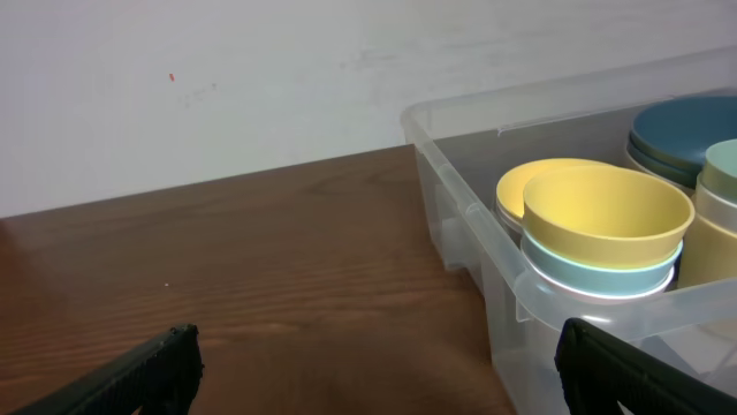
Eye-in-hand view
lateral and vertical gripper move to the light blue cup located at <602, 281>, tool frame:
113 mm to the right and 39 mm down.
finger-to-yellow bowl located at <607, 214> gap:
179 mm.
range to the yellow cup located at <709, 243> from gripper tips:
242 mm.
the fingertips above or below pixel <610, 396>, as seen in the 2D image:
Above.
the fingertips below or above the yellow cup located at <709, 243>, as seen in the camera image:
Below.
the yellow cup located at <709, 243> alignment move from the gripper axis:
205 mm to the right and 45 mm down.
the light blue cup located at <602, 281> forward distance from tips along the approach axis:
75 mm.
